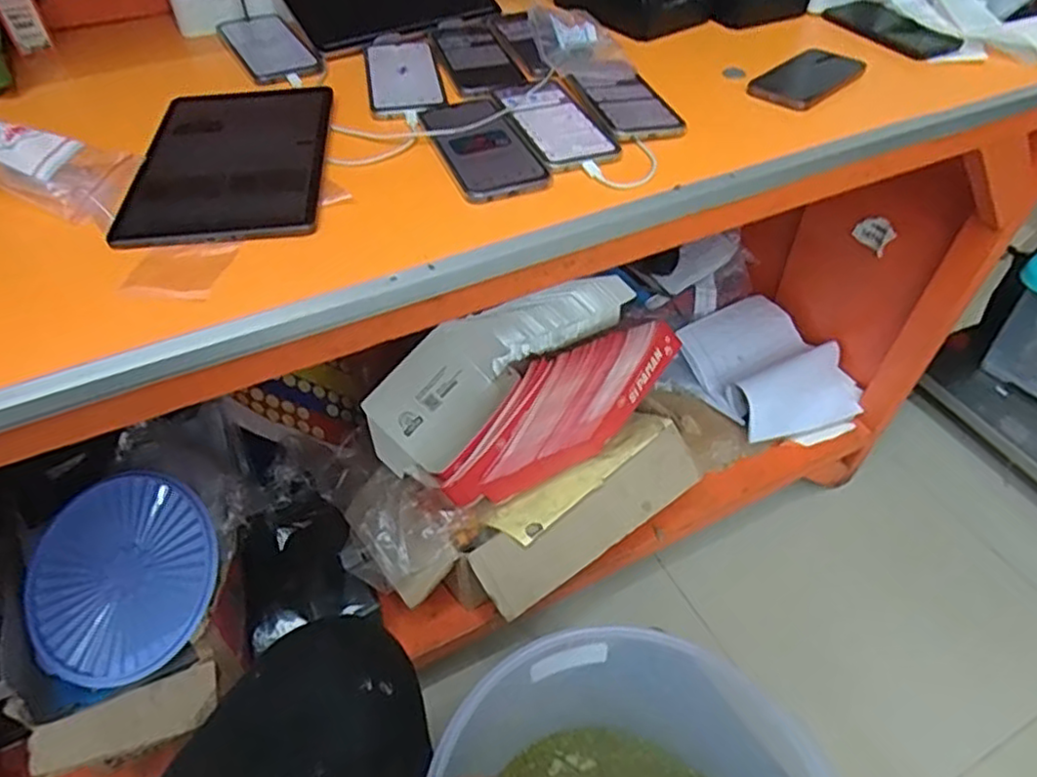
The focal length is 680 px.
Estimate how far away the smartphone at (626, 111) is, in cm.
69.9
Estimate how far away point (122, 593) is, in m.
0.832
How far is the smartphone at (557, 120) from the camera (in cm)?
67.5
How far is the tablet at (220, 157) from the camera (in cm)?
62.6
